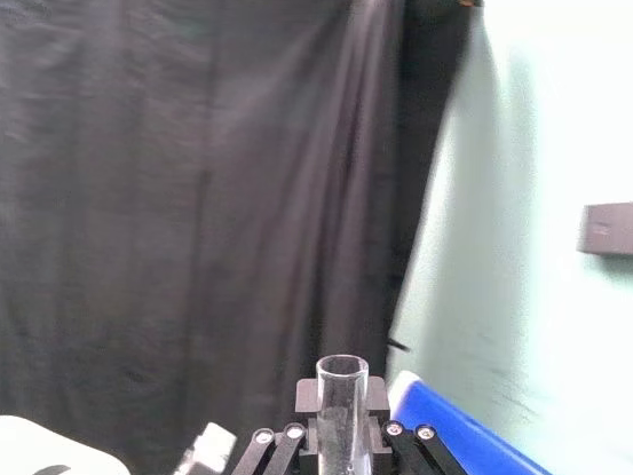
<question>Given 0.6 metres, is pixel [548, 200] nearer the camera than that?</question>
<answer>Nope.</answer>
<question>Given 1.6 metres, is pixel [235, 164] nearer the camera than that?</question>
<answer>Yep.</answer>
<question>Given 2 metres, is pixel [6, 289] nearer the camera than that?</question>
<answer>Yep.</answer>
